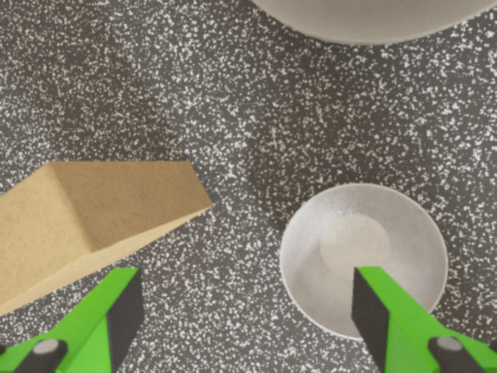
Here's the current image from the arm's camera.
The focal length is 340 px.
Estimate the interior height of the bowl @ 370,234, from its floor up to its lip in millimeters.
37
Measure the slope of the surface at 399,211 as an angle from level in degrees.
55
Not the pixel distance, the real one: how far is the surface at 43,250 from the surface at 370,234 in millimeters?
188
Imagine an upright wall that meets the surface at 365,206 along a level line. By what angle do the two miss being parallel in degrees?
46
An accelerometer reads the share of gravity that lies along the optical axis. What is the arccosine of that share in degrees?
14
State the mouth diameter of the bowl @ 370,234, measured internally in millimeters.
90
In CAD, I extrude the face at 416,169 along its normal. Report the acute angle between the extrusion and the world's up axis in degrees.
0
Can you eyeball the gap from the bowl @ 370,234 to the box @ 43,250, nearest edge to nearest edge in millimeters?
59
